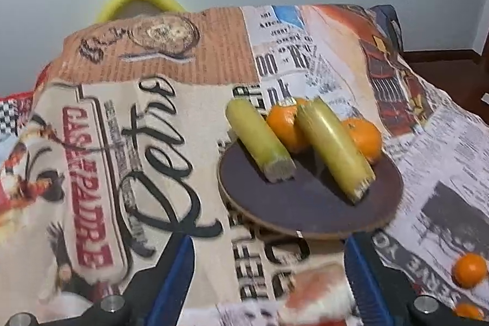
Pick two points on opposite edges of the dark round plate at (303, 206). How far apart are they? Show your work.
Real span ~ 17.9 cm
Opposite edges: (219, 185), (402, 200)
Apparent span = sqrt((402 - 219)**2 + (200 - 185)**2) = 184 px
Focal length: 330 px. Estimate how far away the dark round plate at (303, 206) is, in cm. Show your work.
Distance = focal length * real span / apparent span = 330 * 17.9 / 184 = 32.1 cm
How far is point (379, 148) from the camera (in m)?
0.357
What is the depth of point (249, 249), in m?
0.283
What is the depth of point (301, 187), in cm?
34.4
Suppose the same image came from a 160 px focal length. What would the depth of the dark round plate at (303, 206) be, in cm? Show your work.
Distance = focal length * real span / apparent span = 160 * 17.9 / 184 = 15.6 cm
